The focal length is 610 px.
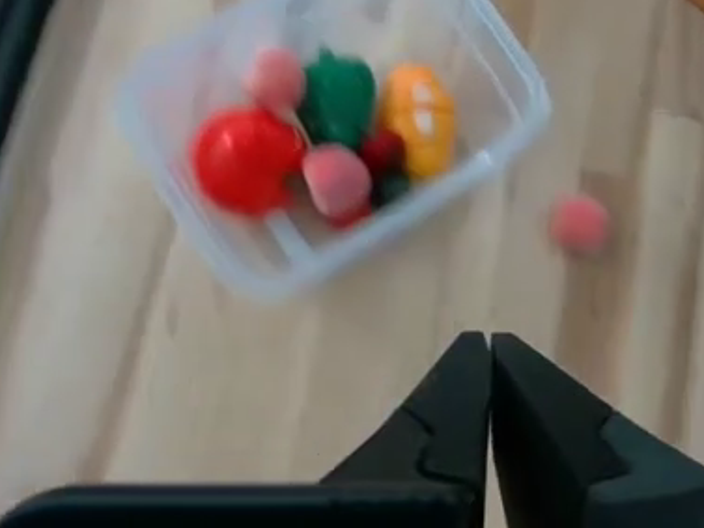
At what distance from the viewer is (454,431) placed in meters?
0.067

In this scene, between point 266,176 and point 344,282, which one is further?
point 344,282

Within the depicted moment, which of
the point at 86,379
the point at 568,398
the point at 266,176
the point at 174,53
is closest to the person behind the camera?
the point at 568,398

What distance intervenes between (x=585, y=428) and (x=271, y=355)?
0.918 feet

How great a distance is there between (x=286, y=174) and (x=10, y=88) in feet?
0.534

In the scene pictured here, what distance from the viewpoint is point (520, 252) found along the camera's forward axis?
34.6 centimetres

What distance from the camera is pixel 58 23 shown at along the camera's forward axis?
367 millimetres

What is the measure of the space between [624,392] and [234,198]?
241 mm

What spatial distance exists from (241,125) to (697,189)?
0.274 metres

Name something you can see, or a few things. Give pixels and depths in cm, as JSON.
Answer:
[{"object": "tupperware", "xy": [271, 264], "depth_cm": 34.6}]

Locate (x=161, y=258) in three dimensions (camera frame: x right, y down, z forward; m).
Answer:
(-0.101, -0.003, 0.345)

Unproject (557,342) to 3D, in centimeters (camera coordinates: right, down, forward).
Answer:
(11.9, 4.5, 33.7)

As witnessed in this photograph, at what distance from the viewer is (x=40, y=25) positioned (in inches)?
14.33

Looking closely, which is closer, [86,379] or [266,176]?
[266,176]

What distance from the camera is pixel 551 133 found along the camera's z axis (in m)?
0.358

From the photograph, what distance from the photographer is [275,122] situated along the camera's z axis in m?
0.309

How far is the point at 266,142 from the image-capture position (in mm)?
305

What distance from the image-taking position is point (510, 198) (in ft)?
1.153
